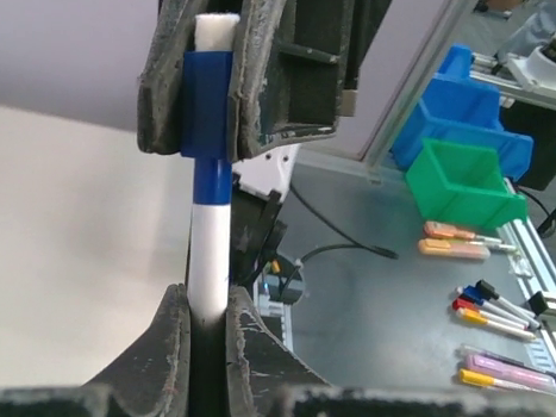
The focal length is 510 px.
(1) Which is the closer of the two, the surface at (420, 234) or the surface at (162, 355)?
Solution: the surface at (162, 355)
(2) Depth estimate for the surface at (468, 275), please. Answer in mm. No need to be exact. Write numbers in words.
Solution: seven hundred ninety-two millimetres
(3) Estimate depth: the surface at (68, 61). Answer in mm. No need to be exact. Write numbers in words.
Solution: seven hundred sixty-five millimetres
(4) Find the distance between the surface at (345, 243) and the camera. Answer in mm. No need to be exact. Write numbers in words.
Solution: seven hundred sixty millimetres
